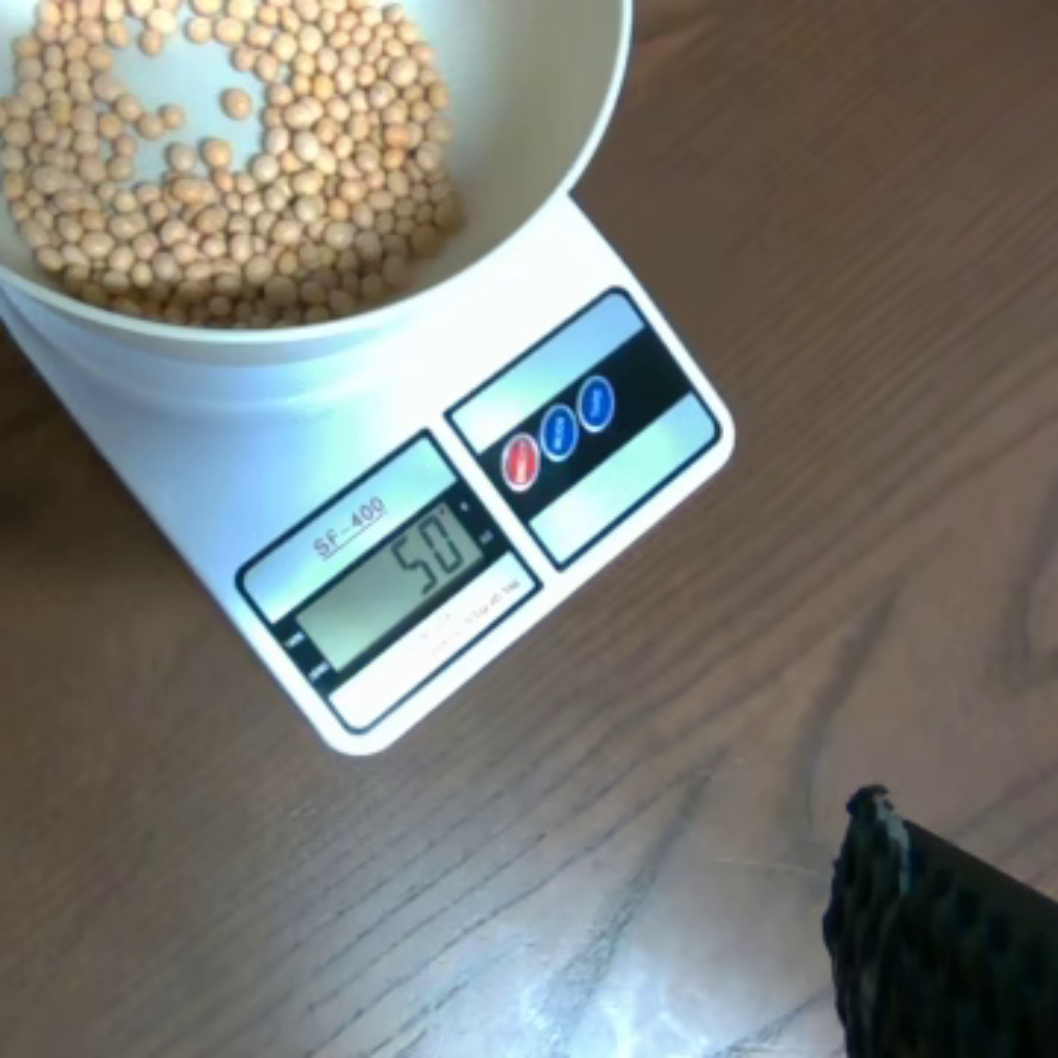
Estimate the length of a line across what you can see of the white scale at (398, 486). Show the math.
Actual size: about 15.0 cm
Opposite edges: (163, 528), (578, 209)
Size in the image = sqrt((578 - 163)^2 + (528 - 209)^2) = 523 px
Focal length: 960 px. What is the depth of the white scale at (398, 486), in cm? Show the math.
Depth = focal length * actual size / size in the image = 960 * 15.0 / 523 = 27.5 cm
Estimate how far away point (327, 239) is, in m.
0.243
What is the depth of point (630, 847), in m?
0.272
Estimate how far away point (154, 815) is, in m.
0.257
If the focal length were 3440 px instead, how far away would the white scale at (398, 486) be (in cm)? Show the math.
Depth = focal length * actual size / size in the image = 3440 * 15.0 / 523 = 98.7 cm
